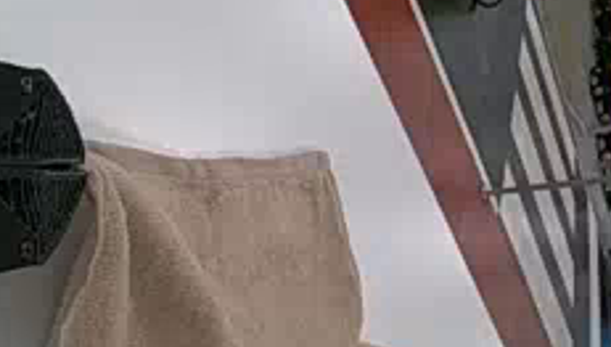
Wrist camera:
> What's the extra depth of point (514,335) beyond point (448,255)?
325 cm.
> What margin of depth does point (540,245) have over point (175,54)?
461 cm.
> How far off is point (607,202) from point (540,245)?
381 cm.
